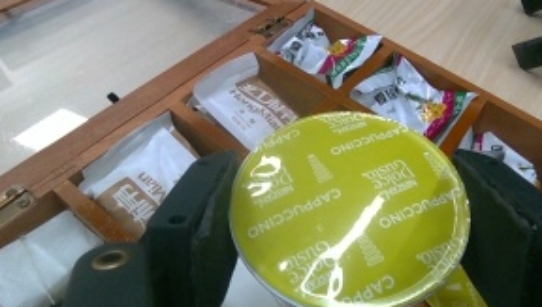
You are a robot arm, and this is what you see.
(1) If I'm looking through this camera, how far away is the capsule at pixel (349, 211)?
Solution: 88mm
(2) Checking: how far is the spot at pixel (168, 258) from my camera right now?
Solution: 70mm
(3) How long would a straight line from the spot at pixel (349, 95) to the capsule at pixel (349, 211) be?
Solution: 145mm
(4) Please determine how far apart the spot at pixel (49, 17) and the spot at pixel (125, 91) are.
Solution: 98mm
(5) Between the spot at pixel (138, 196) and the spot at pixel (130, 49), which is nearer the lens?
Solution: the spot at pixel (138, 196)
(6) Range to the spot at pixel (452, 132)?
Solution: 212mm
